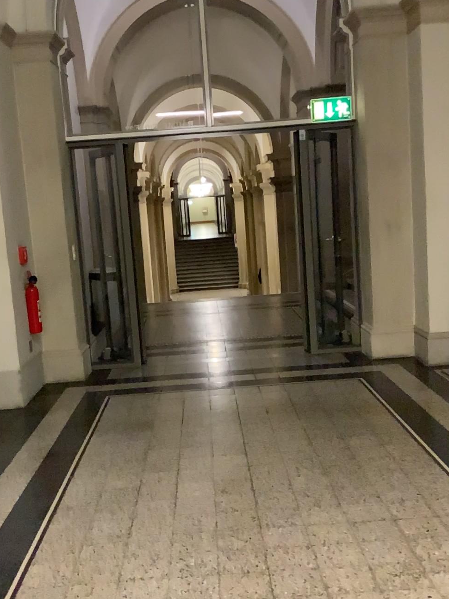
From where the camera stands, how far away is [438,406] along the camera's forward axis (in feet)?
16.4

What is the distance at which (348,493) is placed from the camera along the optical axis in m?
3.68

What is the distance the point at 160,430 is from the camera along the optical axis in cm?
487

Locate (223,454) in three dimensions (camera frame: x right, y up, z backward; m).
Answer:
(-0.01, -0.91, -4.35)

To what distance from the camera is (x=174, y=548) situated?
3.20m

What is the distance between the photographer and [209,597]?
2.79 meters

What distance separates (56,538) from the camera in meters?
3.35

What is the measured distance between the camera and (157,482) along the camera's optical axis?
156 inches

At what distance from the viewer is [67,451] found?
4562 mm

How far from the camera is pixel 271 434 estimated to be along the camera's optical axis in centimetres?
468
